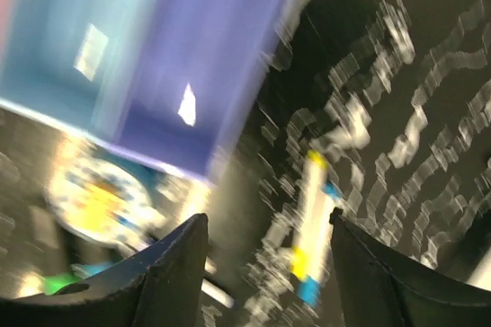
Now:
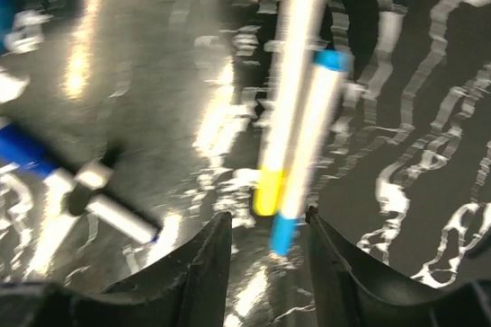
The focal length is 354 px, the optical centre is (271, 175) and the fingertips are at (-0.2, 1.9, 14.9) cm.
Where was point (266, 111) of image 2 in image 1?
[297, 217]
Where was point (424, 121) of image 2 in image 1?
[380, 216]
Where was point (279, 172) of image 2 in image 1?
[305, 254]
